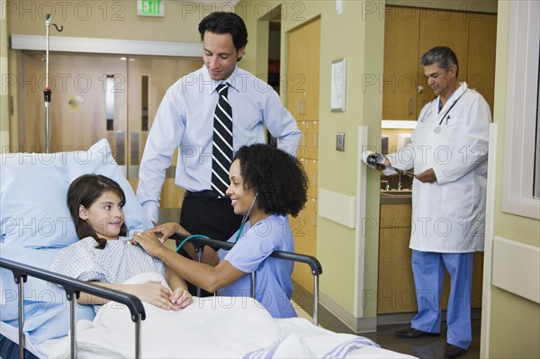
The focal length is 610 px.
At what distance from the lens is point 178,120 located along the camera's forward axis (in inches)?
99.2

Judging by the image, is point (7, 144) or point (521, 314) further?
point (7, 144)

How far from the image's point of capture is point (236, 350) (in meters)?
1.55

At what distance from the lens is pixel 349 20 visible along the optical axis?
386 centimetres

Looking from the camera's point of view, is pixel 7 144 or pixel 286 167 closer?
pixel 286 167

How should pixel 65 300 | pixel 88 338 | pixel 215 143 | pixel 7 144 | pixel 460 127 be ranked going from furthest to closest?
pixel 7 144, pixel 460 127, pixel 215 143, pixel 65 300, pixel 88 338

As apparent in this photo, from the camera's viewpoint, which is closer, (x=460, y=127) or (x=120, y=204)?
(x=120, y=204)

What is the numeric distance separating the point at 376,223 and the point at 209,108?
171 cm

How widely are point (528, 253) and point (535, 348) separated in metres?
0.42

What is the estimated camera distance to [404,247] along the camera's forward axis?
3.94 metres

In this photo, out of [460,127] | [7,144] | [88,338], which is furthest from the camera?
[7,144]

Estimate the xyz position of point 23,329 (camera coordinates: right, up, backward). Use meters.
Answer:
(-0.79, -0.48, -1.94)

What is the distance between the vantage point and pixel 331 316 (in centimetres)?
413

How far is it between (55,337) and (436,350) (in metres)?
2.29

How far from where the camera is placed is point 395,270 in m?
3.94

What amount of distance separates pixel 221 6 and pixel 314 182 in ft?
8.45

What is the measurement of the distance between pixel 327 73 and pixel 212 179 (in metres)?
2.01

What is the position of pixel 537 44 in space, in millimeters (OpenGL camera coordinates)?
(1156, 583, -2627)

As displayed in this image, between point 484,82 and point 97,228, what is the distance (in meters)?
3.06

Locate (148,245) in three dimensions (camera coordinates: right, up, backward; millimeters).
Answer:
(-408, -222, -2053)

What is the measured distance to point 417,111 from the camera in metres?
4.08

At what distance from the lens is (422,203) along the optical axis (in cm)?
364

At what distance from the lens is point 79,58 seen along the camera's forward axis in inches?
242
